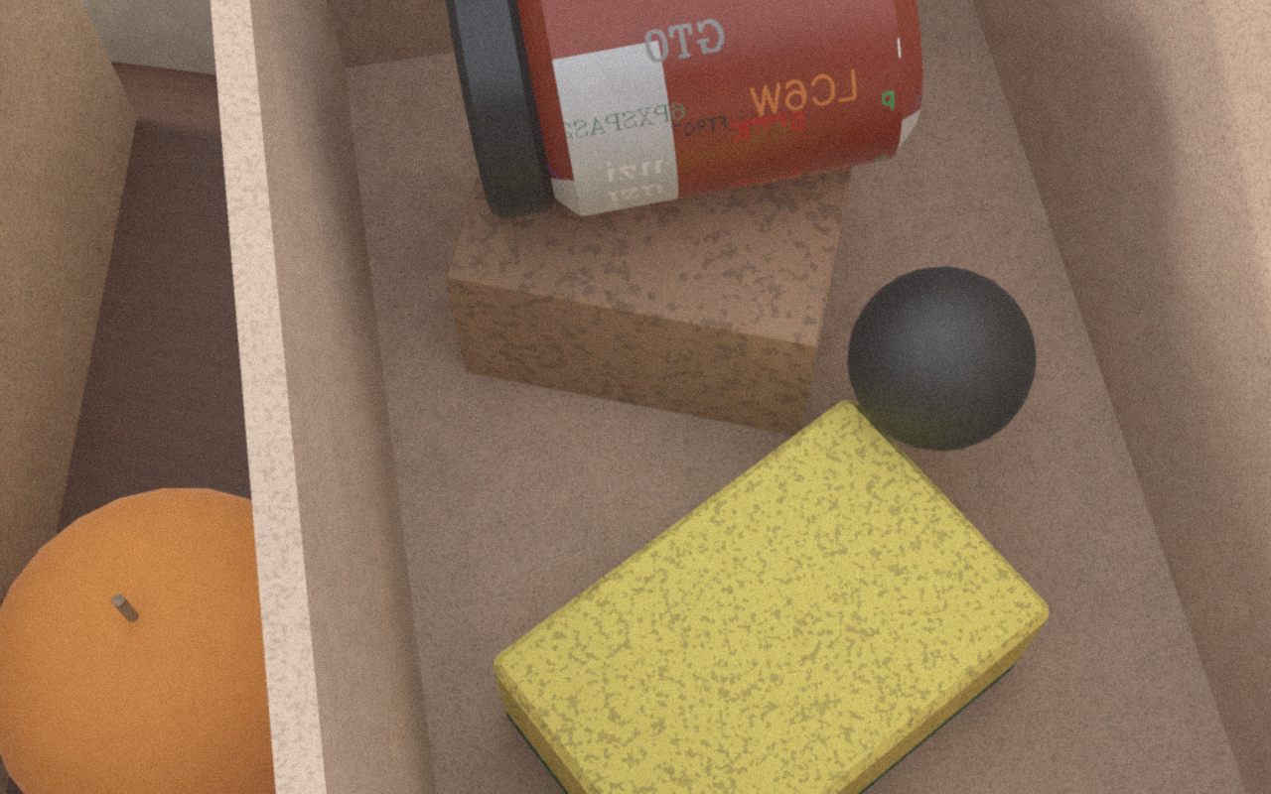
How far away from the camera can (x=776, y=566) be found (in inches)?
14.27

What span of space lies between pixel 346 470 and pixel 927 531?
13.7 centimetres

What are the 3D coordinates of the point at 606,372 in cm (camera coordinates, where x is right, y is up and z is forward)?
(-0.7, 0.6, 41.1)

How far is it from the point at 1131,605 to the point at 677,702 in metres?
0.125

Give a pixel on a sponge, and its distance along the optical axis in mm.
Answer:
(776, 632), 356 mm

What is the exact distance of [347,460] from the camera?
0.306m

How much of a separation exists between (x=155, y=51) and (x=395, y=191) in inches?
3.34

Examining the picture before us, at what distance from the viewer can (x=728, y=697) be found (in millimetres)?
349

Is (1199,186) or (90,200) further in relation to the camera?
(90,200)

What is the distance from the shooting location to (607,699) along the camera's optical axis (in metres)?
0.349

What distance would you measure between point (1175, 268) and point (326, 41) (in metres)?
0.220

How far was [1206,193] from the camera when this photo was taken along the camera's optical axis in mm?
349

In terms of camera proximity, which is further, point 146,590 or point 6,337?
point 6,337

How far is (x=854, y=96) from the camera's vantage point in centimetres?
34.5

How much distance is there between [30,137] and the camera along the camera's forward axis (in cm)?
39.1

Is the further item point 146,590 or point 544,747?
point 544,747

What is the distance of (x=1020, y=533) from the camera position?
1.340 feet

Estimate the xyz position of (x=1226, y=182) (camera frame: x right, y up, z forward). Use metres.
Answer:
(0.124, 0.045, 0.338)
